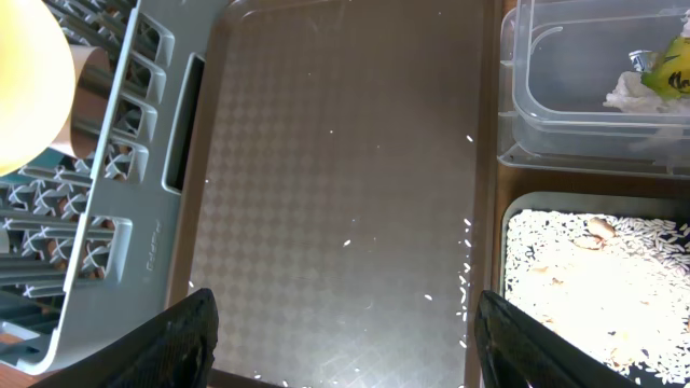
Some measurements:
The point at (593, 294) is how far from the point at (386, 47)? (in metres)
Close to 0.265 metres.
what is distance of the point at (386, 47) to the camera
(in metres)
It's about 0.332 metres away.
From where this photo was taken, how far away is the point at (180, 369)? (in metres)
About 0.078 metres.
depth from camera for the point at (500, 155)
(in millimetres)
The depth is 282 millimetres.
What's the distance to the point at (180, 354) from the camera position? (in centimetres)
That's 7.6 centimetres.
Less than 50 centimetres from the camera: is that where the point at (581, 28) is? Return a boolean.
true
